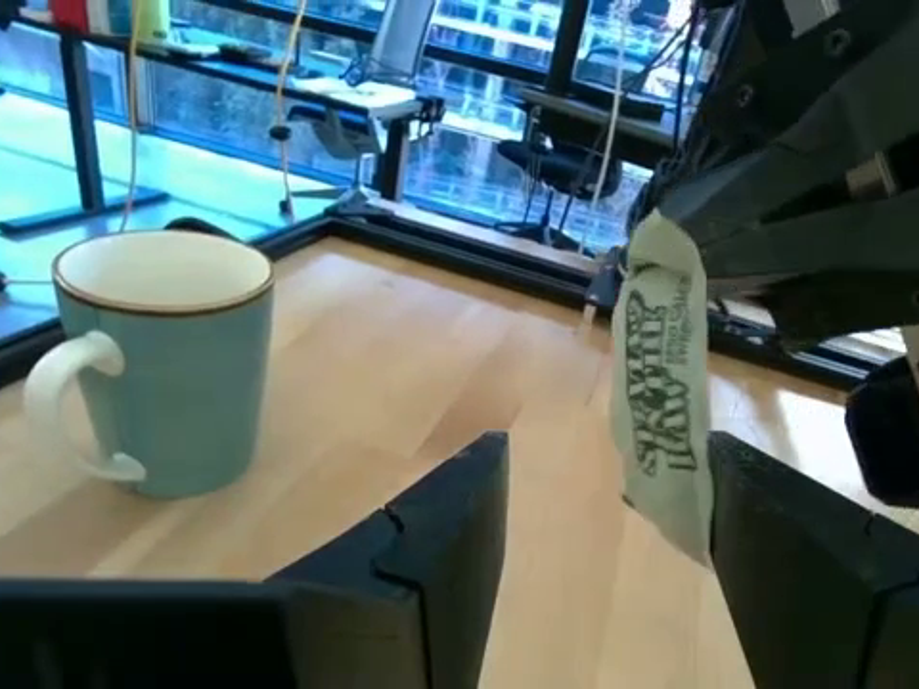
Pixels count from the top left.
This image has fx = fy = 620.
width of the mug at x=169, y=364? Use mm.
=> 96
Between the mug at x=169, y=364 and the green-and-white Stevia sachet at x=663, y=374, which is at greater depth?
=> mug
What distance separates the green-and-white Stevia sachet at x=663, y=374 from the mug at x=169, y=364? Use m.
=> 0.257
